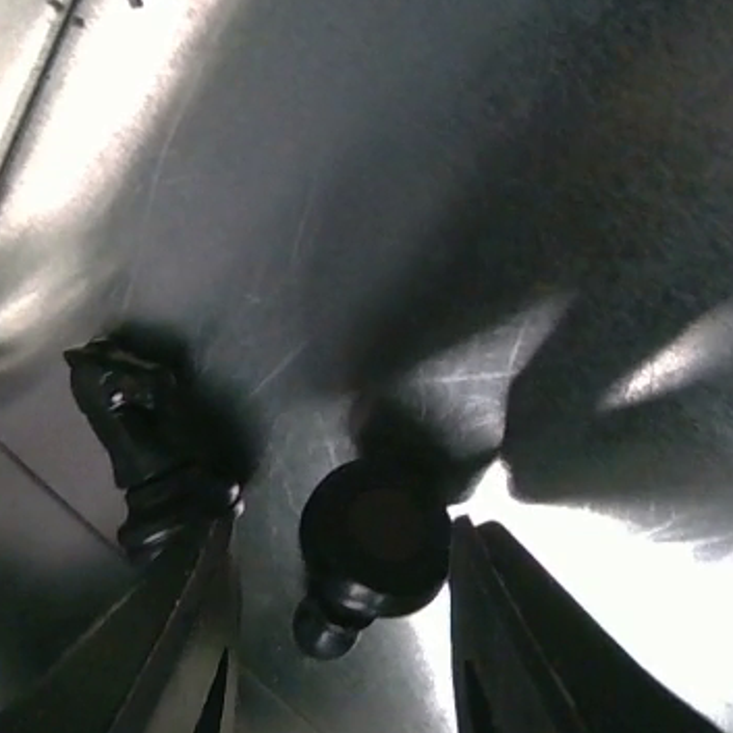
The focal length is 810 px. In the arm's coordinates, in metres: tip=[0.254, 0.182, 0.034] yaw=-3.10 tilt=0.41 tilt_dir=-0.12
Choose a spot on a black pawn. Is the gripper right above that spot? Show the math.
Black pawn: pixel (372, 532)
Going straight down, the gripper lands at: (344, 569)
Gap right in the image ≈ 0.001 m
Gap up in the image ≈ 0.002 m
Image right, in the arm's axes = (cos(yaw), sin(yaw)) = (cos(-3.10), sin(-3.10)) = (-0.999, -0.042)
Image up, in the arm's axes = (-sin(yaw), cos(yaw)) = (0.042, -0.999)
Move = gap right × image right + gap up × image up = 0.001 × (-0.999, -0.042) + 0.002 × (0.042, -0.999) = (-0.001, -0.002) m
Target = tip + move = (0.254, 0.182) + (-0.001, -0.002) = (0.253, 0.180) m
Length of the move = √((-0.001)² + (-0.002)²) = 0.002 m
Lined up (within 0.02 m)? 0.002 < 0.02, so yes
